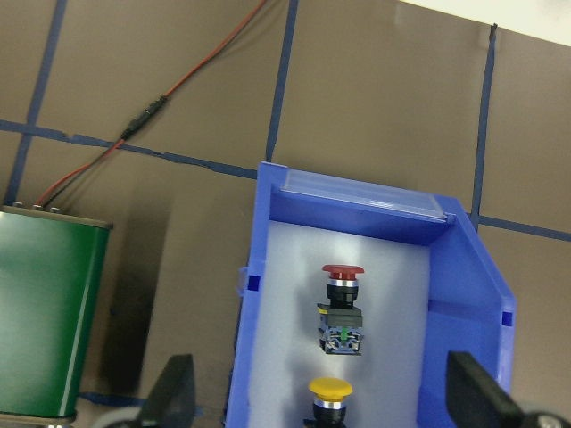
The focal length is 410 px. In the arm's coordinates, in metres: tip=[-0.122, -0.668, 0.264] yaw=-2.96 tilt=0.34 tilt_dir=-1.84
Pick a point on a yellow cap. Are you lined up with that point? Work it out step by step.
Yellow cap: at (327, 388)
Where the gripper would land: (264, 323)
Error right in the image ≈ 0.053 m
Error up in the image ≈ -0.056 m
Image right, in the arm's axes = (cos(yaw), sin(yaw)) = (cos(-2.96), sin(-2.96)) = (-0.984, -0.181)
Image up, in the arm's axes = (-sin(yaw), cos(yaw)) = (0.181, -0.984)
Move = error right × image right + error up × image up = 0.053 × (-0.984, -0.181) + (-0.056) × (0.181, -0.984) = (-0.062, 0.046) m
New position = tip + move = (-0.122, -0.668) + (-0.062, 0.046) = (-0.184, -0.622) m
Length of the move = √((-0.062)² + 0.046²) = 0.077 m
Lined up (within 0.02 m)? 0.077 ≥ 0.02, so no
